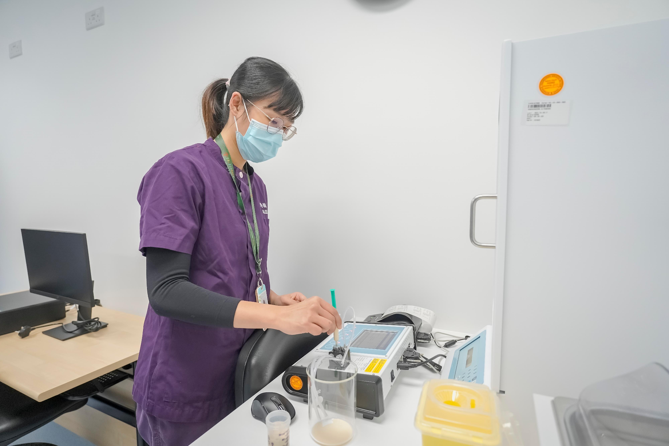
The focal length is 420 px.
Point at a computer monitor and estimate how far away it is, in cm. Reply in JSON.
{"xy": [61, 273], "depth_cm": 150.5}
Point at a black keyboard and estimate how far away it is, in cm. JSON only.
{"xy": [95, 386], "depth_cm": 132.8}
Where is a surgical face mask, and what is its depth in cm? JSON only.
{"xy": [257, 141], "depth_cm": 100.1}
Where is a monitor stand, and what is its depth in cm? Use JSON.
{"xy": [72, 328], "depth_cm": 153.0}
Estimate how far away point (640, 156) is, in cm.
66.0
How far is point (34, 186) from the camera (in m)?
2.094
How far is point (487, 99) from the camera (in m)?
1.122
